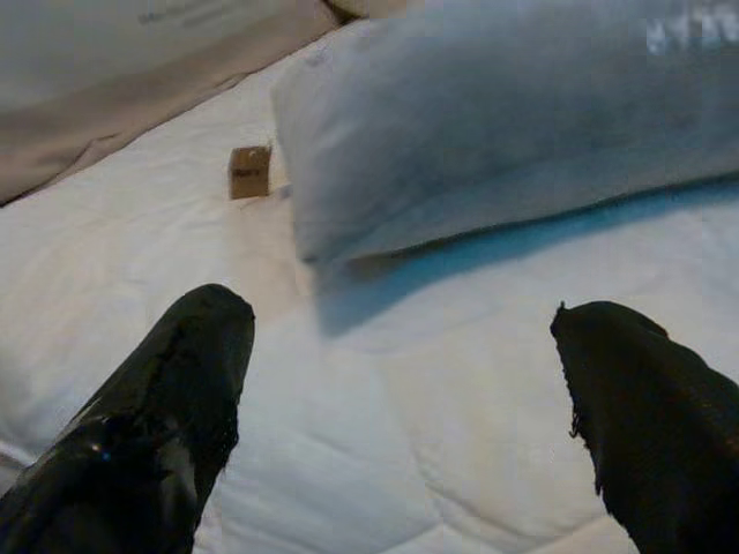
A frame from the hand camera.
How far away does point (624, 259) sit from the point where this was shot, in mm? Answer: Roughly 287 millimeters.
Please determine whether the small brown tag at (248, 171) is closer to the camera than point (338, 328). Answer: No.
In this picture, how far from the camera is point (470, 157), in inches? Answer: Roughly 10.4 inches.
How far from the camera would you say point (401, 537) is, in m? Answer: Roughly 0.216 meters.
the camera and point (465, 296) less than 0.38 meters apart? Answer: Yes.
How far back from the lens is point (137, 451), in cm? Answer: Roughly 5.9 centimeters.
